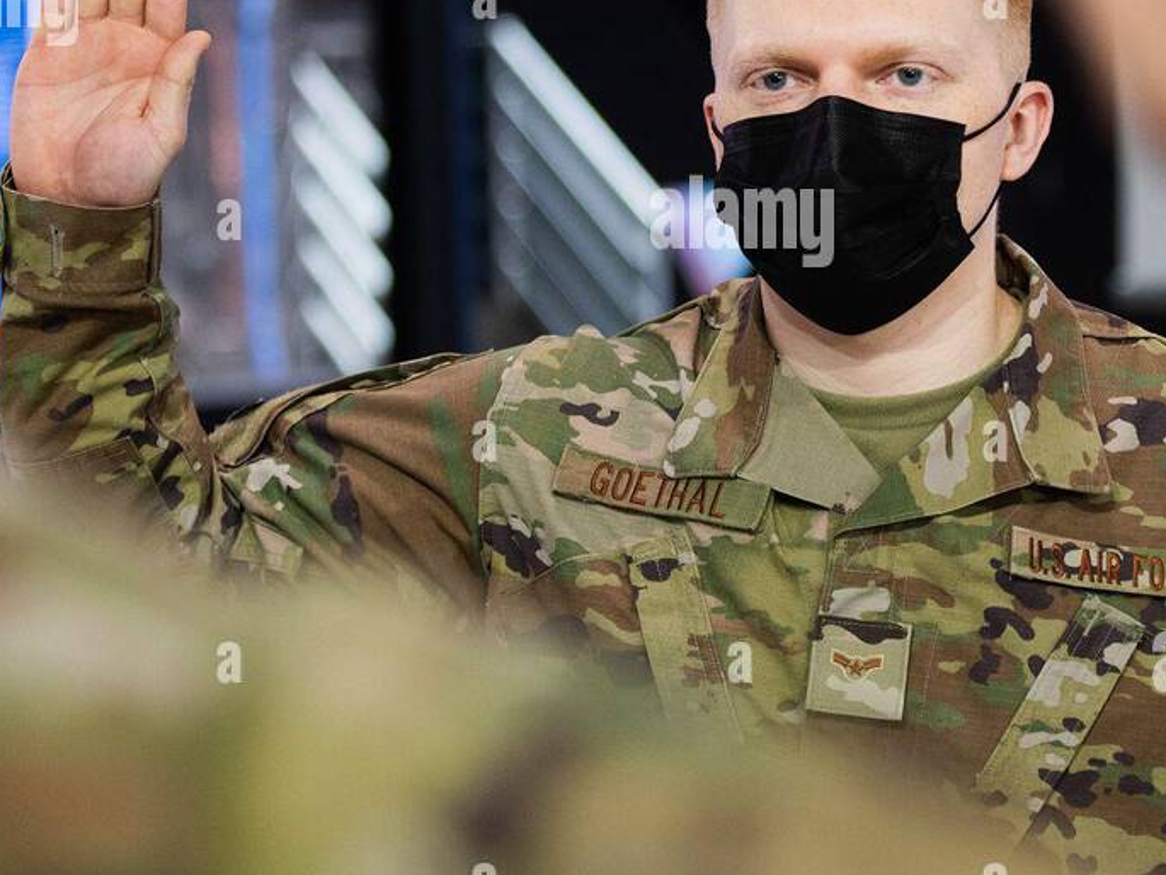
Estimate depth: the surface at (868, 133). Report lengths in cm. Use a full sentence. The surface at (868, 133) has a depth from the camera of 162.9 centimeters.
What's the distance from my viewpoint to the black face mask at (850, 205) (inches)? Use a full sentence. From where the picture was taken, the black face mask at (850, 205) is about 64.2 inches away.
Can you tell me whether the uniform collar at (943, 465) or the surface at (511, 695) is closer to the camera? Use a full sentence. The uniform collar at (943, 465) and the surface at (511, 695) differ in depth, and the closer of them is the surface at (511, 695).
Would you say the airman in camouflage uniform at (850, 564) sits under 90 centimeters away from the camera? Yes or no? No.
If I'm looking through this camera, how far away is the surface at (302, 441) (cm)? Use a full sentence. The camera sees the surface at (302, 441) at a depth of 165.9 centimeters.
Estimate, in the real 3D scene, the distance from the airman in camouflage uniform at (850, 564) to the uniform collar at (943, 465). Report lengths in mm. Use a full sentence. The distance from the airman in camouflage uniform at (850, 564) to the uniform collar at (943, 465) is 69 millimeters.
